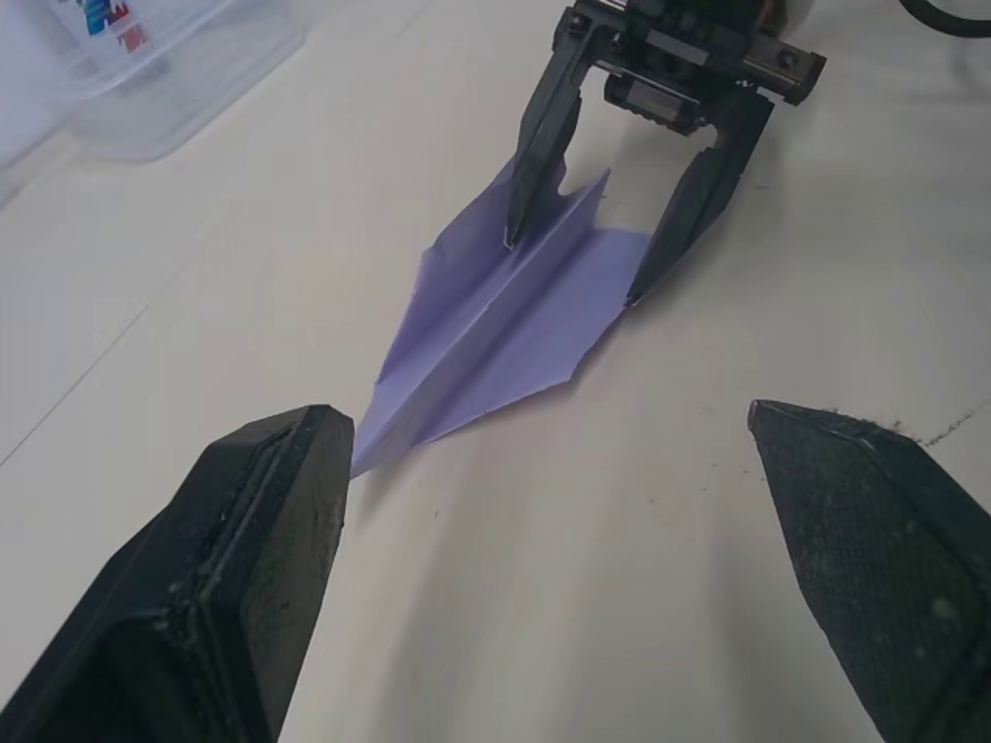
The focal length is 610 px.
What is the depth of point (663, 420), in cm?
18.0
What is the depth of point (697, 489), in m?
0.16
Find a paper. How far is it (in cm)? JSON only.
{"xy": [500, 325], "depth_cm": 22.1}
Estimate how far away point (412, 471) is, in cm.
19.8
